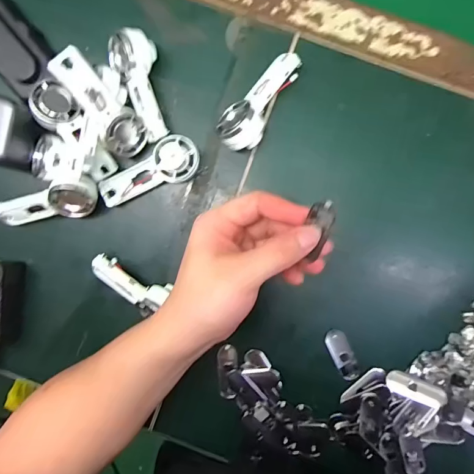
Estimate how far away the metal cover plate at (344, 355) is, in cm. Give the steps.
Opposite edges: (330, 330), (353, 380)
Real span ≈ 5.2 cm
Span in pixels = √((353 − 330)² + (380 − 330)²) = 55 px
Focal length ≈ 360 px
Depth = focal length × real span / span in pixels = 360 × 5.2 / 55 = 34.0 cm
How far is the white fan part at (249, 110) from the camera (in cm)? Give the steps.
Opposite edges: (288, 52), (231, 150)
Real span ≈ 9.9 cm
Span in pixels = √((288 − 231)² + (150 − 52)²) = 113 px
Depth = focal length × real span / span in pixels = 360 × 9.9 / 113 = 31.5 cm
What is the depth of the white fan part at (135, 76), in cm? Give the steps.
Opposite edges: (132, 27), (149, 143)
Real span ≈ 10.2 cm
Span in pixels = √((149 − 132)² + (143 − 27)²) = 117 px
Depth = focal length × real span / span in pixels = 360 × 10.2 / 117 = 31.4 cm
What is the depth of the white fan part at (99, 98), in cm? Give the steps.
Opposite edges: (56, 55), (139, 153)
Real span ≈ 10.5 cm
Span in pixels = √((139 − 56)² + (153 − 55)²) = 128 px
Depth = focal length × real span / span in pixels = 360 × 10.5 / 128 = 29.5 cm
